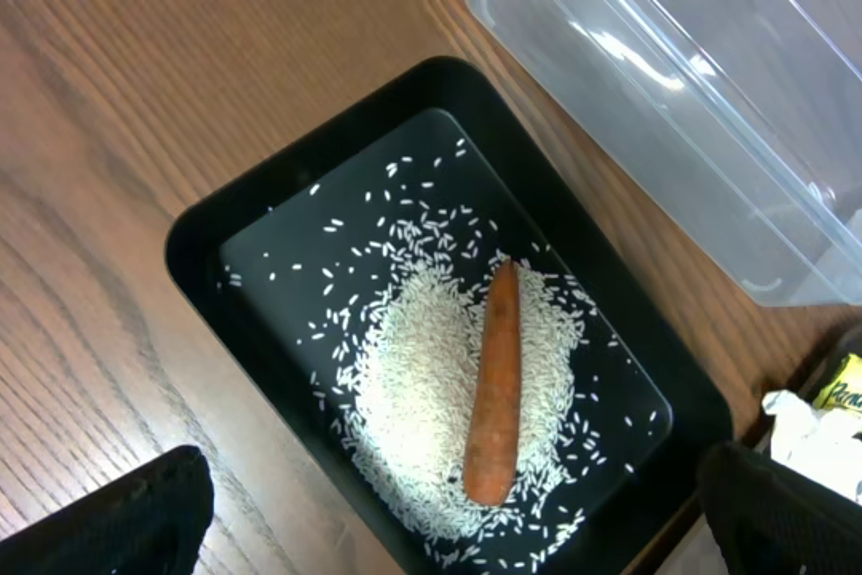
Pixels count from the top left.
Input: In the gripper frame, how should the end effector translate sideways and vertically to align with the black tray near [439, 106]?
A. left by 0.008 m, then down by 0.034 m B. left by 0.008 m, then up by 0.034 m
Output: B
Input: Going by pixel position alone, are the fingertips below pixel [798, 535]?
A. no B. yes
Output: A
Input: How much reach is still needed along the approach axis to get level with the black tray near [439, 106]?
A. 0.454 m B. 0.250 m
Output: B
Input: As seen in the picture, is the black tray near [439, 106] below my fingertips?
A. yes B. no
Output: B
